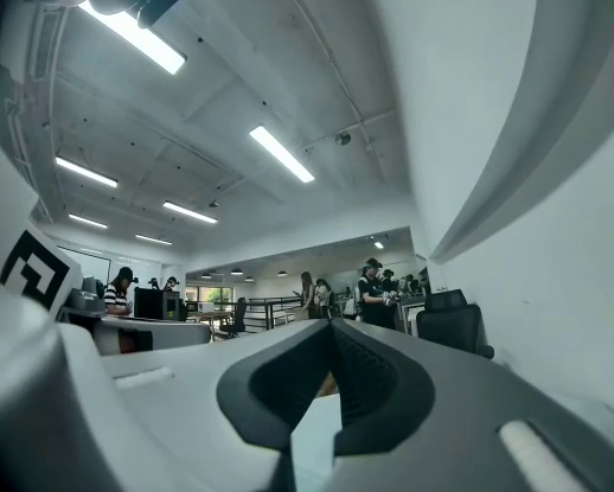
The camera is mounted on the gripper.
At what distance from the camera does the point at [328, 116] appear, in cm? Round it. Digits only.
199
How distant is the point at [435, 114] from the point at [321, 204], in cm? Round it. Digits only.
340
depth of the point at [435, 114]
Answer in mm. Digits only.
636
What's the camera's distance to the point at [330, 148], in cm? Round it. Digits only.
255
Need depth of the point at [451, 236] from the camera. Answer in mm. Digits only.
1201
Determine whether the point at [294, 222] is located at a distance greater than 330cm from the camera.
yes
